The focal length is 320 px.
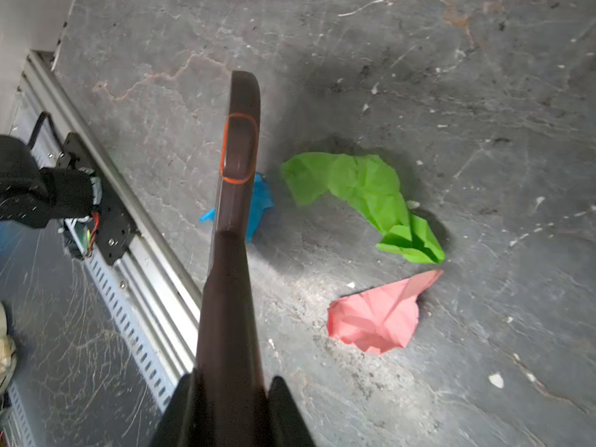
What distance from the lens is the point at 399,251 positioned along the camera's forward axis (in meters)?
0.231

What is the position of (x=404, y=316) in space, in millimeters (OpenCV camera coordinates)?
(69, 59, 239)

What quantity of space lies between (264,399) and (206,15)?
34.5 centimetres

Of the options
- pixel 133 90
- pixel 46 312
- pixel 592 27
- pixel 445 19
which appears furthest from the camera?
pixel 46 312

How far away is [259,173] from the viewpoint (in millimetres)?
292

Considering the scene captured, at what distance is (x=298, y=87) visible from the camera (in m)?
0.274

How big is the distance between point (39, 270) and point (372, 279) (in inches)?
20.98

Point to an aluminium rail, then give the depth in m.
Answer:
(143, 259), 0.360 m

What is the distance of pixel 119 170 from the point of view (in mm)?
375

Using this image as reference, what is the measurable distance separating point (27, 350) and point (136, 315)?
33.0 centimetres

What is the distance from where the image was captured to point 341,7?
0.256m

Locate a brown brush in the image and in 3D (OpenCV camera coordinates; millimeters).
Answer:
[240, 147], at (-28, -33, 144)

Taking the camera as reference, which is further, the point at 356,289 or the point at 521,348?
the point at 356,289

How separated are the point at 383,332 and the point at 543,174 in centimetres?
13.4

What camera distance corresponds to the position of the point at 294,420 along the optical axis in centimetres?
7.6

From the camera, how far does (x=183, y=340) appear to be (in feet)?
1.101

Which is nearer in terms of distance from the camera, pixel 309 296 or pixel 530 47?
pixel 530 47

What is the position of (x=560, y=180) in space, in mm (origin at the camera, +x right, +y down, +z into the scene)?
(145, -24, 214)

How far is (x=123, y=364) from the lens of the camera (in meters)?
0.376
